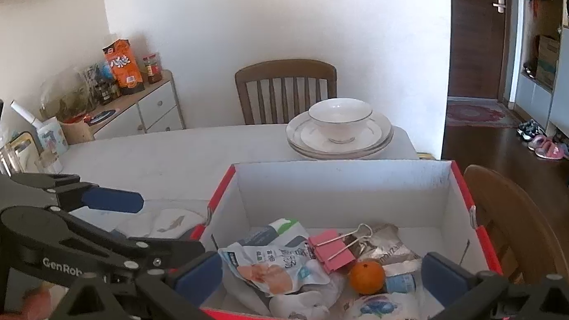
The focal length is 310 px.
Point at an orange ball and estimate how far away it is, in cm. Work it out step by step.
Position in the image: (365, 276)
Opposite edges: (349, 281), (385, 275)
Apparent size = sqrt((385 - 349)**2 + (281 - 275)**2) = 36 px
True size ~ 3.6 cm
Depth = focal length * true size / apparent size = 310 * 3.6 / 36 = 31.0 cm
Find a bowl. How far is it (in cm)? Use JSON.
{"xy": [340, 119], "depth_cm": 55.3}
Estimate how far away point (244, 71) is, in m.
1.221
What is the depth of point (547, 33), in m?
1.902
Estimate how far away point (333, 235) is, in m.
0.338
